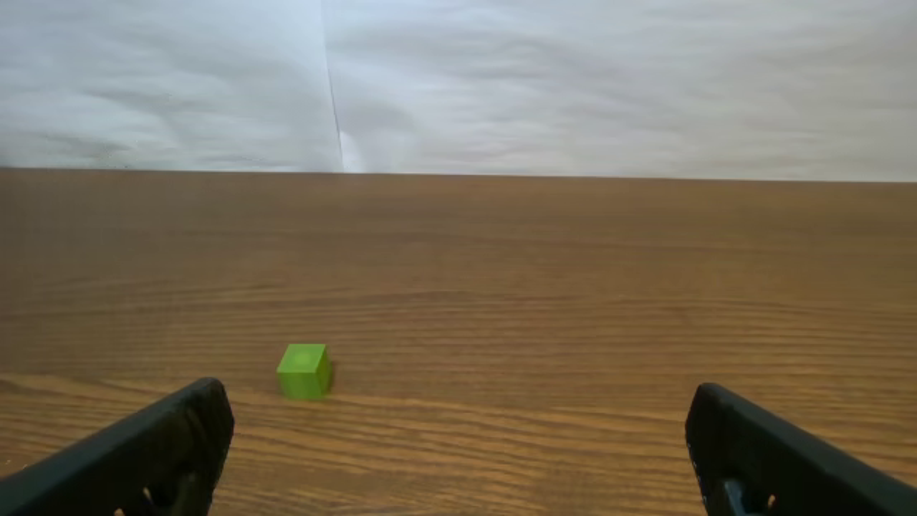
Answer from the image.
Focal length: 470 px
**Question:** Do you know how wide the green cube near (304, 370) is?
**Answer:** approximately 3 centimetres

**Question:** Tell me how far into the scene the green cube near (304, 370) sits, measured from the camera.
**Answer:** approximately 31 centimetres

